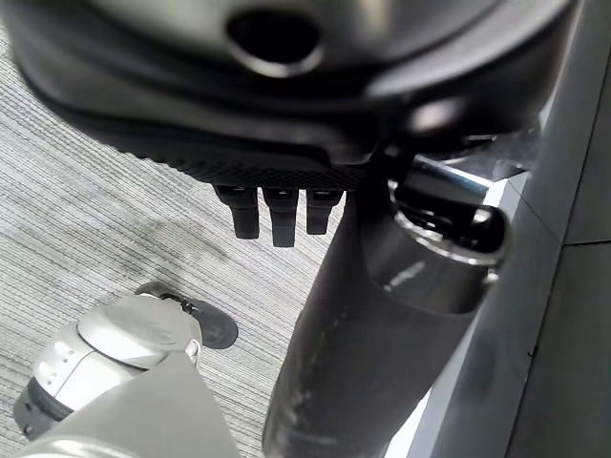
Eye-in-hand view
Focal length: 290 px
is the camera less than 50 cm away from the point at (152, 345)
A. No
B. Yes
B
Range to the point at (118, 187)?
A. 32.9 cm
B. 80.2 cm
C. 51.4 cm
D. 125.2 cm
C
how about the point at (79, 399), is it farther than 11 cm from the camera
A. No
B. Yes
B
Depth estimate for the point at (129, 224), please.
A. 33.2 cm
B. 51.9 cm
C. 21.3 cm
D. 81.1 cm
B
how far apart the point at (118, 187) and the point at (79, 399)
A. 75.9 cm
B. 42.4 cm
B
